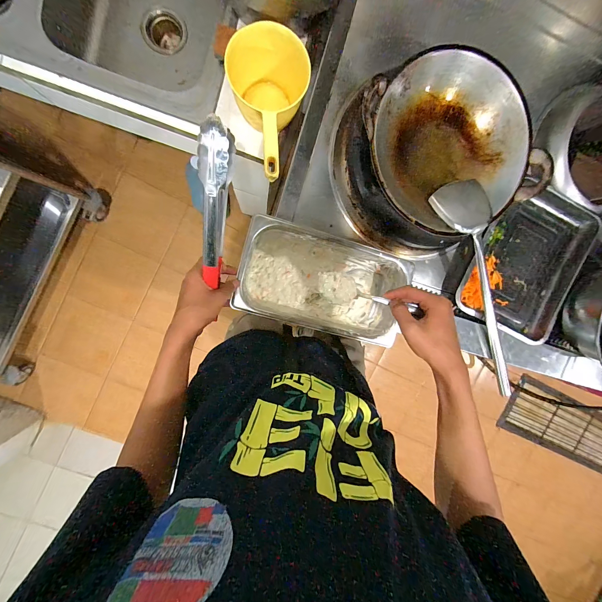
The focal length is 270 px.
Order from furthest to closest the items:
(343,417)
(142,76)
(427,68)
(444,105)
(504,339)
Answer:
1. (142,76)
2. (504,339)
3. (444,105)
4. (427,68)
5. (343,417)

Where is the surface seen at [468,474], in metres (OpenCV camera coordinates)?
(0.214, 0.221, 0.346)

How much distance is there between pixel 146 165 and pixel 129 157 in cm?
6.9

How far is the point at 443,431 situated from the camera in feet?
1.211

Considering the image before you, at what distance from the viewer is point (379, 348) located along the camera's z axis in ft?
4.644

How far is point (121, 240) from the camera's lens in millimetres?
1325

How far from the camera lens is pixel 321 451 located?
278 mm

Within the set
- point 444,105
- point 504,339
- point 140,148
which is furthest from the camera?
point 140,148

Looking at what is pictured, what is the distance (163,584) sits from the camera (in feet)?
0.541

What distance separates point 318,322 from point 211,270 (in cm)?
22.9

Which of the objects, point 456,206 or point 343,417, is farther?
point 456,206

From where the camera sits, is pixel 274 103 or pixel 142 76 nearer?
pixel 274 103

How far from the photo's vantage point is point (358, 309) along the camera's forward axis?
58.6 centimetres

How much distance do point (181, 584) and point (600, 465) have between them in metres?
2.634

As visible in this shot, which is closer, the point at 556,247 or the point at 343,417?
the point at 343,417

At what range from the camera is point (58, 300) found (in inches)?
45.76

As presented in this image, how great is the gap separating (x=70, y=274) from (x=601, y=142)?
1.846 metres

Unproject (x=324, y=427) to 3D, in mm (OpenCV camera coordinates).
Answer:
(25, 136, 295)

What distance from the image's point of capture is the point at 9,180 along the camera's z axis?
0.744 metres

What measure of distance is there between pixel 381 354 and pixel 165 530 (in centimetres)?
132.9

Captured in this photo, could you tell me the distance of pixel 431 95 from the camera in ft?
1.774

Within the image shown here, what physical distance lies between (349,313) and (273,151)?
0.345 metres

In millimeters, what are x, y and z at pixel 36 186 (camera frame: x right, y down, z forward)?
(-906, -394, 934)
